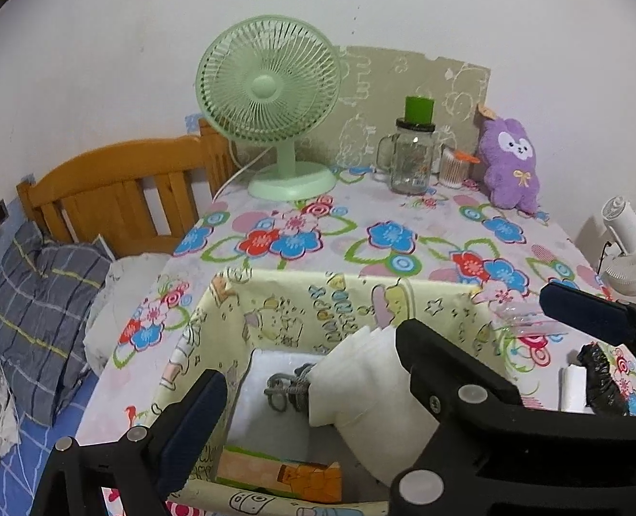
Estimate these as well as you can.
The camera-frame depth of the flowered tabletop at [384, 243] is 406 millimetres.
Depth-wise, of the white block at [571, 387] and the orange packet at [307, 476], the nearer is the orange packet.
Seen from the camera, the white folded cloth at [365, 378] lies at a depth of 154 millimetres.
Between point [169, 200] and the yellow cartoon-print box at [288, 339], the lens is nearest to the yellow cartoon-print box at [288, 339].
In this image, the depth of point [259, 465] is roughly 131 millimetres.
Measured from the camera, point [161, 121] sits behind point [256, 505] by 515 millimetres.
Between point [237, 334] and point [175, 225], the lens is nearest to point [237, 334].
